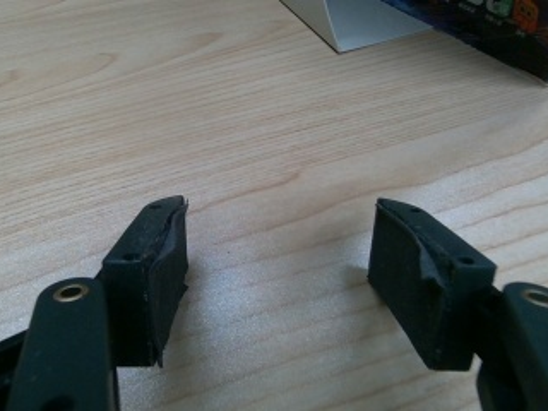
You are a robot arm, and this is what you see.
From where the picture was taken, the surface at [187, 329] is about 10 cm away.
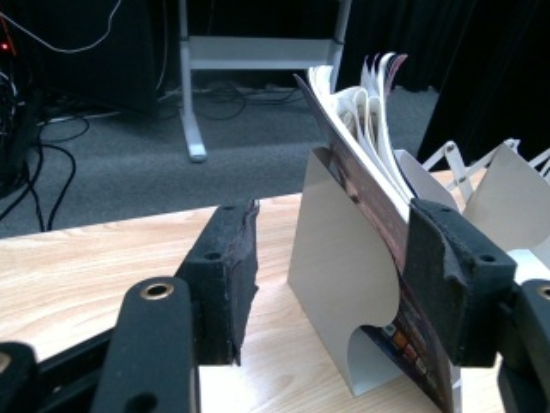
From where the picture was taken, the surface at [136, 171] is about 151 cm away.
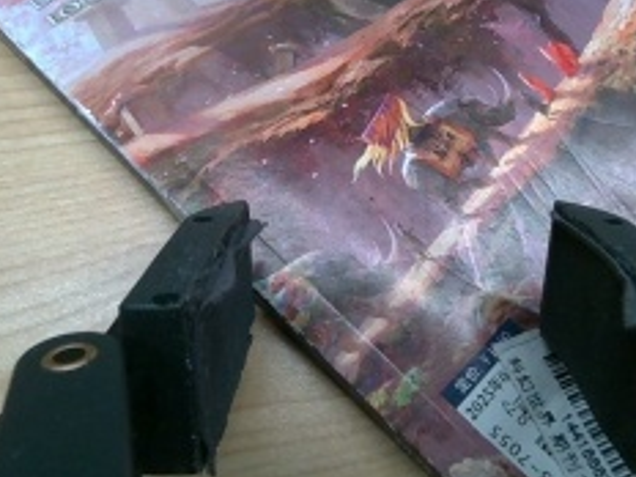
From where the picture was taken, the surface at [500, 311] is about 10 cm away.
